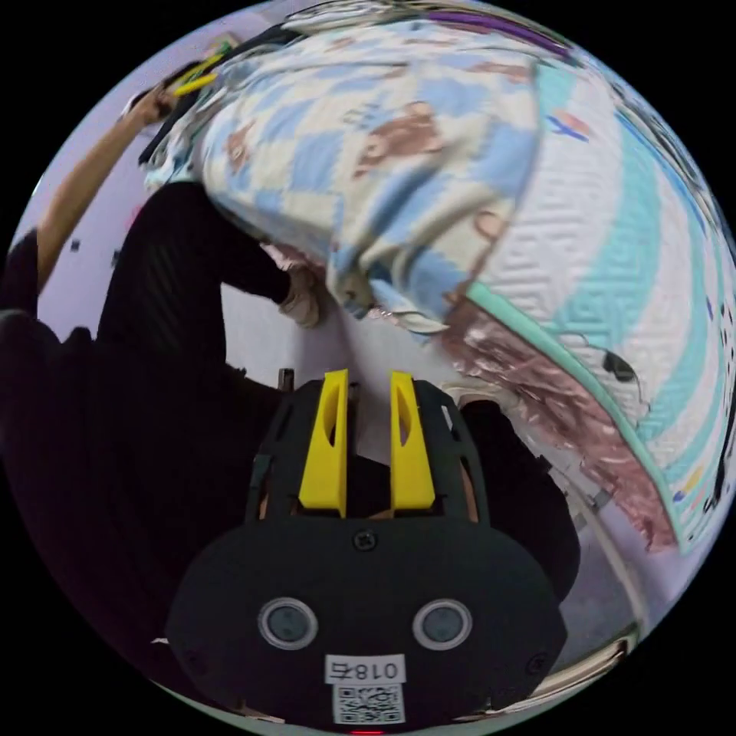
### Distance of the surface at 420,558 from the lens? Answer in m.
0.040 m.

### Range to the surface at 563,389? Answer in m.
Looks like 0.171 m.

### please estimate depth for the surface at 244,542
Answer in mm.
It's 41 mm away.

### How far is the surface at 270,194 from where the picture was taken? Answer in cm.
18.4 cm from the camera.

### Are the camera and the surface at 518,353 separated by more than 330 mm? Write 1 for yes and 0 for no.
0

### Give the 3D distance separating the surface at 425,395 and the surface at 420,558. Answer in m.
It's about 0.068 m.

